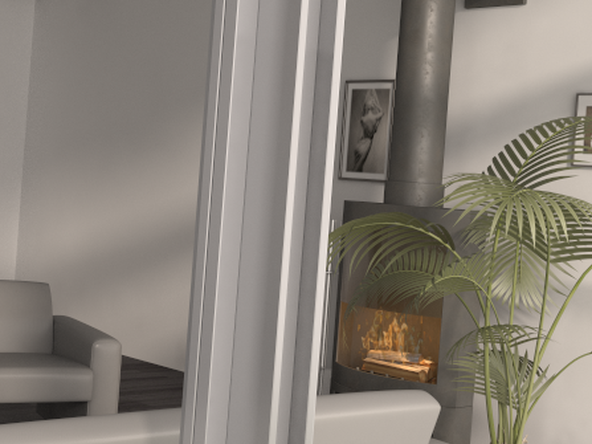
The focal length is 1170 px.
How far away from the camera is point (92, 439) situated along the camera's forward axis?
8.76ft

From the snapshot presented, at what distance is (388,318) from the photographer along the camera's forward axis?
6.02 metres

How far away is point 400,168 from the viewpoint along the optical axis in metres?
5.61

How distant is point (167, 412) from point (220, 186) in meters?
0.76

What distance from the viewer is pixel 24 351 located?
5.74 m

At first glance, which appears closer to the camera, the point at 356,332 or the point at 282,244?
the point at 282,244

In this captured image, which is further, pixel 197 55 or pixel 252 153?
pixel 197 55

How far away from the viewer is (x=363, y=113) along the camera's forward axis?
21.9 ft

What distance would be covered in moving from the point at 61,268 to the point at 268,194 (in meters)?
6.91

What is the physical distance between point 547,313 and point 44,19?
5.37 m

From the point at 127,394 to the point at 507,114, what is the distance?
9.02ft

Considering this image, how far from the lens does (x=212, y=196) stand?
2.38 m

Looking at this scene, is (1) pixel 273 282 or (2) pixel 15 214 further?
(2) pixel 15 214

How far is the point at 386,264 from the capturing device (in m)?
5.20

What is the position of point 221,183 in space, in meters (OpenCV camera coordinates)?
(-0.15, -0.08, 2.36)

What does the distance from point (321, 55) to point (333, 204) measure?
14.7 ft

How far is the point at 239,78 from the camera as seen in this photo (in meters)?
2.36

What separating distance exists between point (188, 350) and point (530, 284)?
3330 millimetres

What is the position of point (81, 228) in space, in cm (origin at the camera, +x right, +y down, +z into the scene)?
(-162, 5, 883)

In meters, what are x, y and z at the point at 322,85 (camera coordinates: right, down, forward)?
(0.05, -0.28, 2.38)

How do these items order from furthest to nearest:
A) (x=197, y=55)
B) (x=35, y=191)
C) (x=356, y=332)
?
(x=35, y=191), (x=197, y=55), (x=356, y=332)

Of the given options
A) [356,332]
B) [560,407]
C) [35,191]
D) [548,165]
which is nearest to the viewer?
[548,165]

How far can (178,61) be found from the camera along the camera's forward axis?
803 cm
